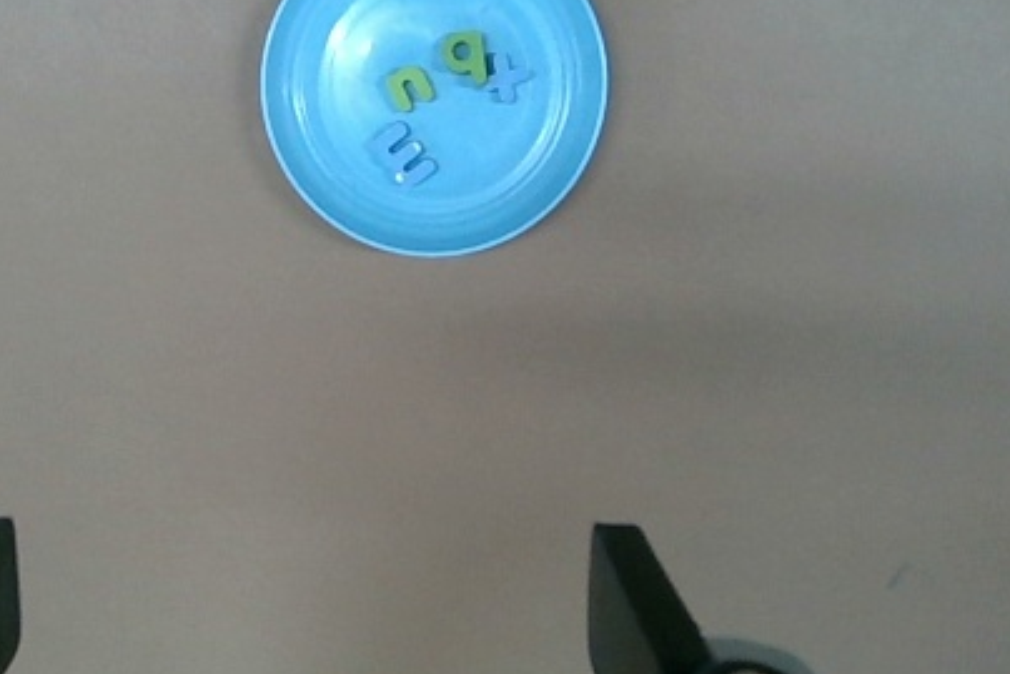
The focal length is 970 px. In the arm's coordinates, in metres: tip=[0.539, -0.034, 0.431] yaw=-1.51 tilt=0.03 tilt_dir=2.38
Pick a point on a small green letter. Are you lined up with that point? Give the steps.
Small green letter: pixel (469, 63)
Spot straight below the gripper: (363, 240)
Offset right in the image: about 0.065 m
Offset up in the image: about 0.102 m
Image right, in the arm's axes = (cos(yaw), sin(yaw)) = (cos(-1.51), sin(-1.51)) = (0.061, -0.998)
Image up, in the arm's axes = (-sin(yaw), cos(yaw)) = (0.998, 0.061)
Move = offset right * image right + offset up * image up = 0.065 * (0.061, -0.998) + 0.102 * (0.998, 0.061) = (0.106, -0.059) m
New position = tip + move = (0.539, -0.034) + (0.106, -0.059) = (0.645, -0.093) m
Distance to move = sqrt(0.106^2 + (-0.059)^2) = 0.121 m
Lined up (within 0.02 m)? 0.121 >= 0.02, so no
